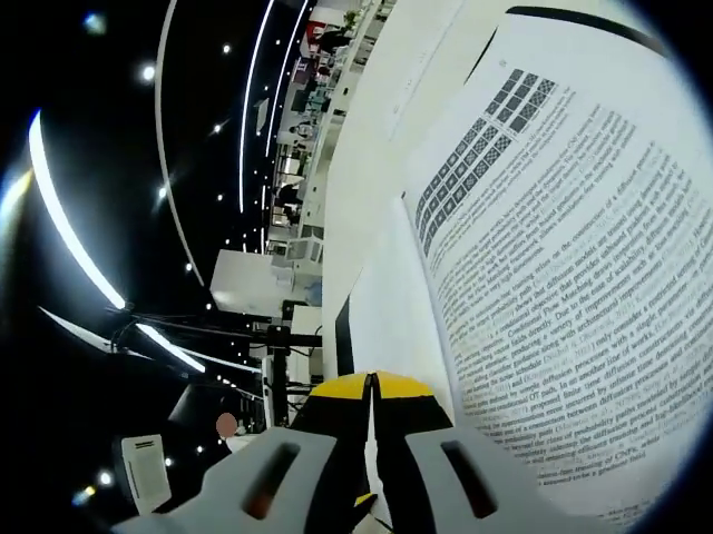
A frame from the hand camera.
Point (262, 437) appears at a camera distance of 52 mm.
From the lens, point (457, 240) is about 119 mm away.
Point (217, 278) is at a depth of 3938 mm.
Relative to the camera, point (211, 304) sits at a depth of 4087 mm.
